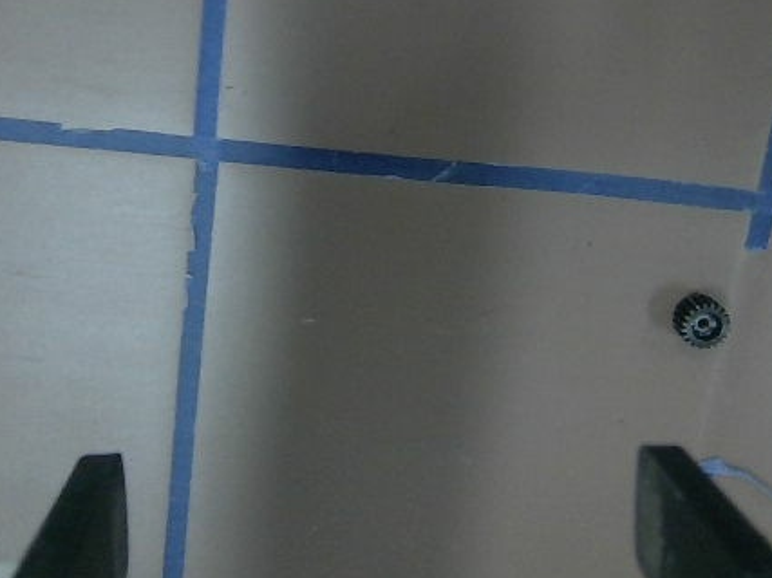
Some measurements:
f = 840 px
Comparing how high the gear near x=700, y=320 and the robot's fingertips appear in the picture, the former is higher.
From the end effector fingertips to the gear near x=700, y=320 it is 10 inches.
